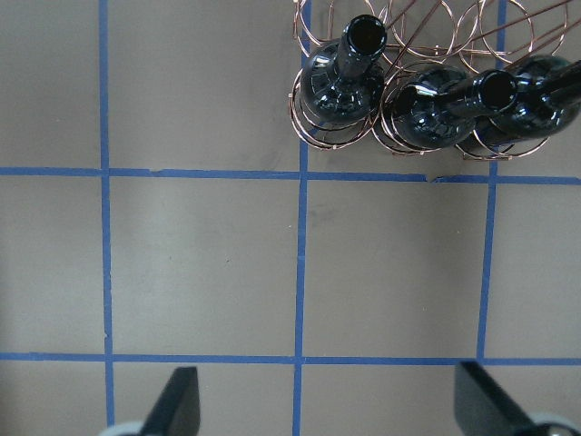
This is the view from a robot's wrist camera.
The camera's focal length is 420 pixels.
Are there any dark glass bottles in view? Yes, there are dark glass bottles near the top right.
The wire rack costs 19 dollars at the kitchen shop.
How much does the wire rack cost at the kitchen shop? The wire rack costs 19 dollars.
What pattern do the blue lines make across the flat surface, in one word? Grid
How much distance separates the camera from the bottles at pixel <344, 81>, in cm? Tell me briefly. It's 32.6cm away.
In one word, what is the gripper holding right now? Nothing
